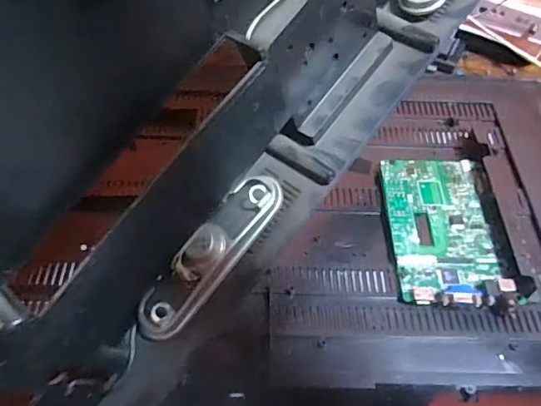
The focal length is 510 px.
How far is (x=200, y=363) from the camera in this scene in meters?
0.361

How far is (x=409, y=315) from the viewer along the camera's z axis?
39.6 cm

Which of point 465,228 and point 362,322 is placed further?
point 465,228

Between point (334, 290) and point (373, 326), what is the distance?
0.132 feet

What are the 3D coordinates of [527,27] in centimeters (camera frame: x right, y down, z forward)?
(30.0, -20.5, 59.7)

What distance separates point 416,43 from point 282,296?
0.697ft

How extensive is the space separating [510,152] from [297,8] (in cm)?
30.7

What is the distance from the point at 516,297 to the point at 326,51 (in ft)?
0.798

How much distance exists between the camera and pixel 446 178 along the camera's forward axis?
1.547 feet

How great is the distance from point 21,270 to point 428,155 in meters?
0.376

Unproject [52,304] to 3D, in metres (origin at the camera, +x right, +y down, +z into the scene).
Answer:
(-0.106, 0.050, 0.248)

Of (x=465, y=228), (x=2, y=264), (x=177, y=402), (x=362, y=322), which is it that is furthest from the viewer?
(x=465, y=228)

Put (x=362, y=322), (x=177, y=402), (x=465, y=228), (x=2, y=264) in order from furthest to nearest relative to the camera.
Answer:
(x=465, y=228), (x=362, y=322), (x=177, y=402), (x=2, y=264)

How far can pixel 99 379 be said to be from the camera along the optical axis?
12.41 inches

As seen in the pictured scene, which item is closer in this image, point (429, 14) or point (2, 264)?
point (2, 264)

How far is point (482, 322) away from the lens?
39.4cm

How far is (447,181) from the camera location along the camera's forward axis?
0.469 m

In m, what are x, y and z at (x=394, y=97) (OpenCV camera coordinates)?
(0.089, -0.076, 0.367)

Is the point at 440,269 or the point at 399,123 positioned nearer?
the point at 440,269

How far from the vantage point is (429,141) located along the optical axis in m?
0.504

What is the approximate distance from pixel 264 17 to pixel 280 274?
0.200 metres

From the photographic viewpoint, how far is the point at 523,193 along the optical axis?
1.535 ft

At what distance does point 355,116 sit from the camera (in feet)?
1.191
